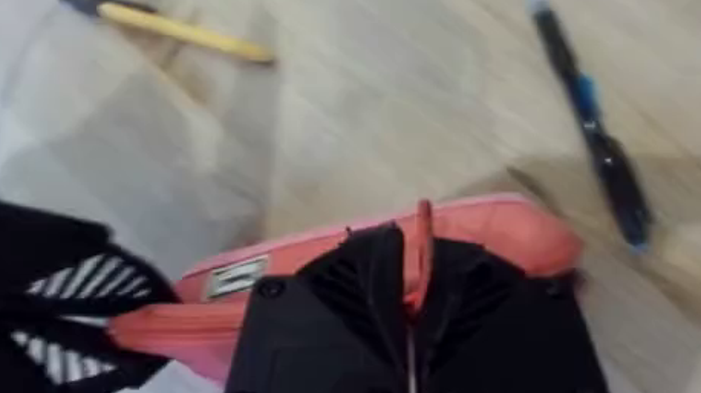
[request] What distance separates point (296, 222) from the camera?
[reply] Estimated at 0.334 metres.
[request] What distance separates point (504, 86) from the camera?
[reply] Estimated at 0.296 metres.
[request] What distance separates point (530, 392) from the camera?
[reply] Estimated at 0.121 metres.
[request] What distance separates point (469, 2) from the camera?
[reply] Estimated at 0.302 metres.
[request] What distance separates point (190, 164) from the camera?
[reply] Estimated at 0.354 metres.
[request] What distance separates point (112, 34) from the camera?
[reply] Estimated at 0.370 metres.
